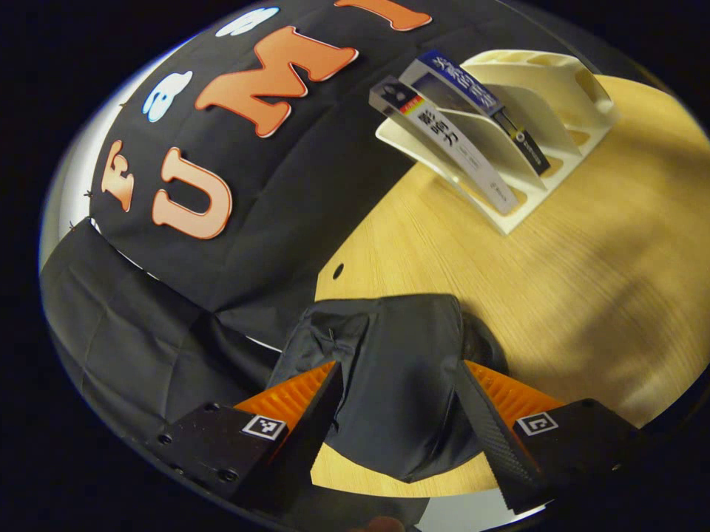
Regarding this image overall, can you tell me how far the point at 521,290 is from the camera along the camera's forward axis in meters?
0.21

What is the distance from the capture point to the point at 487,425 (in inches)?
2.67

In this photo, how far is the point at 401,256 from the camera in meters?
0.46

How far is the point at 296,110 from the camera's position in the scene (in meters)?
0.46

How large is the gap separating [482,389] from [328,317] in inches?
16.10

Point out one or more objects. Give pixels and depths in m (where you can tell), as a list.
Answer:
- cream bookshelf (555, 81)
- black schoolbag (400, 369): 0.254 m
- blue cover (467, 89)
- wooden table (621, 258)

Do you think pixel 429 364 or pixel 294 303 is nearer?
pixel 429 364

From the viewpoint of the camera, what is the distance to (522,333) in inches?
7.20

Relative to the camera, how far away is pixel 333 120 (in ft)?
1.65

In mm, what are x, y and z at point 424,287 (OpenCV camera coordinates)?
(106, 38, 351)

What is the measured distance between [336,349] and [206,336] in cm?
74.9

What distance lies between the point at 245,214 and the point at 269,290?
40.9cm

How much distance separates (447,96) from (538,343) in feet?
1.17

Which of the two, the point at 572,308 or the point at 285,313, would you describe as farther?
the point at 285,313

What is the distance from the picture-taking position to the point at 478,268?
0.28m

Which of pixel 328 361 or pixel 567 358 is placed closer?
pixel 567 358

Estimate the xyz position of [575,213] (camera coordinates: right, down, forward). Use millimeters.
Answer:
(251, -74, 178)

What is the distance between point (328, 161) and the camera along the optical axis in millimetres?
603
